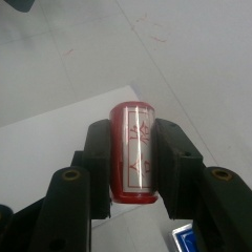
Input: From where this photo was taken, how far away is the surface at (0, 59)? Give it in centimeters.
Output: Roughly 23.6 cm.
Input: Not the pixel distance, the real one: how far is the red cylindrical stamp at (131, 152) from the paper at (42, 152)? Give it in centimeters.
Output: ~12.6 cm
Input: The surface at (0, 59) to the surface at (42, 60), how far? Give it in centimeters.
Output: I'd say 4.5 cm.
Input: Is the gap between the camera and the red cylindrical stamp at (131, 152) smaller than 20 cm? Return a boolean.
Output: true
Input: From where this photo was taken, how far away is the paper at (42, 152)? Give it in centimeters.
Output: Looks like 19.1 cm.
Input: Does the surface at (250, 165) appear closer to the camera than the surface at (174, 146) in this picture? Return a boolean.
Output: false
